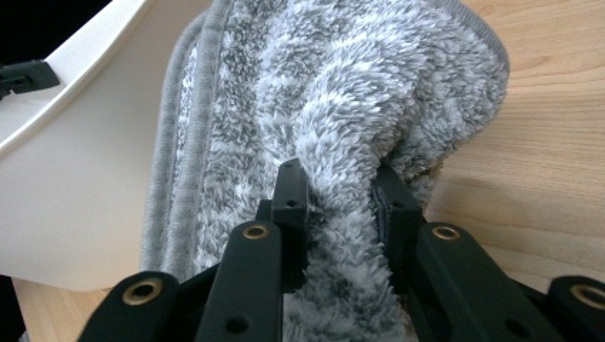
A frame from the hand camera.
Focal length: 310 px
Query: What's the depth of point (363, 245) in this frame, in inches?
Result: ~3.2 inches
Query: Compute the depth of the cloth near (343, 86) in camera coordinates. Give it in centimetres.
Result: ~8.9 centimetres
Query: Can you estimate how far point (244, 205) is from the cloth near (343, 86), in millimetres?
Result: ~54 millimetres
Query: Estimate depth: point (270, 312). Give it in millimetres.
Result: ~50 millimetres
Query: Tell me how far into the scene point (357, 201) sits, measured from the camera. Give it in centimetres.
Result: ~8.5 centimetres
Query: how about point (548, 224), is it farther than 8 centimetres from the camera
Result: yes
